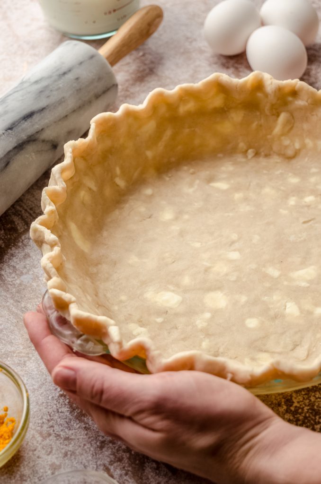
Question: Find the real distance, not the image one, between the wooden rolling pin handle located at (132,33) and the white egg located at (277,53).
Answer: 13.6 cm

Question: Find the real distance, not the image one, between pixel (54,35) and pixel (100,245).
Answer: 32.4 cm

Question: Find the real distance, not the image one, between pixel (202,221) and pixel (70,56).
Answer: 21.7 cm

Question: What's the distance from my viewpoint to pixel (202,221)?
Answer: 67.1 cm

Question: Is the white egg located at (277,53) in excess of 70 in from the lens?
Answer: no

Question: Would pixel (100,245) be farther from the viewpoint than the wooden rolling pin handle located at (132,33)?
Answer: no

